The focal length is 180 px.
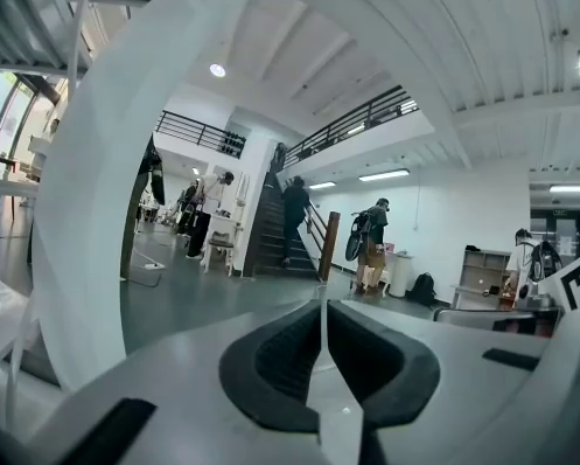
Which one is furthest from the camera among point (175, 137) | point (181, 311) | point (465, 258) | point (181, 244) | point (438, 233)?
point (175, 137)

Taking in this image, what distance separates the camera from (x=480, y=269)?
1637 mm

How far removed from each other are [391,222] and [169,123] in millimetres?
7280

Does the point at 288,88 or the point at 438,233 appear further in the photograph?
the point at 288,88

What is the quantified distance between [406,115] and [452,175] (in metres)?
1.432

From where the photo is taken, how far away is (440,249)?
2.292 metres

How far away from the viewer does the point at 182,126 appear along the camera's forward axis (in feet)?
16.711

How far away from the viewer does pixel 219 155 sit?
572.0 cm

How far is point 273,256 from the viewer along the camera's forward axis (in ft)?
10.100

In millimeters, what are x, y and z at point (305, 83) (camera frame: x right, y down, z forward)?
(325, -4960, 4719)

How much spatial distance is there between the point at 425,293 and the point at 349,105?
20.441 feet

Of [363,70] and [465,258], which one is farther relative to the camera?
[363,70]

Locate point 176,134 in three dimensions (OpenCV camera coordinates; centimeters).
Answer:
(-391.6, -313.1, 505.3)

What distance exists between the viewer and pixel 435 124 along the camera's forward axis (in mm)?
1376

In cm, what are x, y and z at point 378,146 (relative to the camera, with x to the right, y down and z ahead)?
(135.4, -134.2, 231.5)

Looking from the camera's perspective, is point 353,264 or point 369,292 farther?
point 353,264

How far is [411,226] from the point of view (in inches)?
112.46

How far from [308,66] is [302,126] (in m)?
2.493

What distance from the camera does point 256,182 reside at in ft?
7.896

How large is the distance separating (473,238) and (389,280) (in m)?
1.583

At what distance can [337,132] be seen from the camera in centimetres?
374.5

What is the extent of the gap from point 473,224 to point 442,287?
1137 millimetres

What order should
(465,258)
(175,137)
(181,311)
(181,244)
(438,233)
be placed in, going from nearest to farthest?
(181,311)
(465,258)
(438,233)
(181,244)
(175,137)
